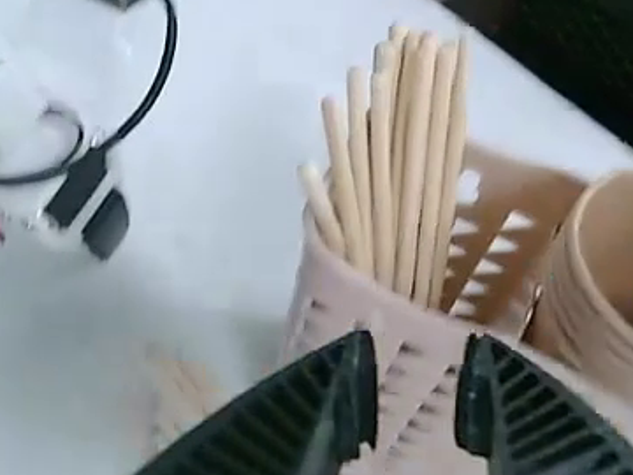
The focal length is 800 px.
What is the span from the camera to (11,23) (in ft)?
1.529

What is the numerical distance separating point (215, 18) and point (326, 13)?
0.238 ft

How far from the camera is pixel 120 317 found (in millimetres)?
380

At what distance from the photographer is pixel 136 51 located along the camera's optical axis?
470 mm

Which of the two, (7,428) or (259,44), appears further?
(259,44)

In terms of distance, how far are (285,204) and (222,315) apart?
75mm

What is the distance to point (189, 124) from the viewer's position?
44.8 centimetres

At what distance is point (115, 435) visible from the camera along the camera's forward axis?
1.151 ft

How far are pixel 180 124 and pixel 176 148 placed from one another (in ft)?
0.057

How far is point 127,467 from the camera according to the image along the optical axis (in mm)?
345

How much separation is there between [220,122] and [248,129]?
0.016m

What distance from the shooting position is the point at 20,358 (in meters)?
0.363

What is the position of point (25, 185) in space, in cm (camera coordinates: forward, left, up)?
(30.4, 10.6, 1.9)

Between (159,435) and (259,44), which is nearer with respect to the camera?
(159,435)

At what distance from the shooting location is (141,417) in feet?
1.170

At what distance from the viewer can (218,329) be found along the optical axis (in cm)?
38.4

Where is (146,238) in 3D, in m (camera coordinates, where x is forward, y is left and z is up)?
(0.405, 0.083, 0.000)

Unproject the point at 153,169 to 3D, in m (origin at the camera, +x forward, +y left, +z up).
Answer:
(0.428, 0.085, 0.036)

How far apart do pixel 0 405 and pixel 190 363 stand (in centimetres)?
7.8

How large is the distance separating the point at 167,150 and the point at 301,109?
8.3cm
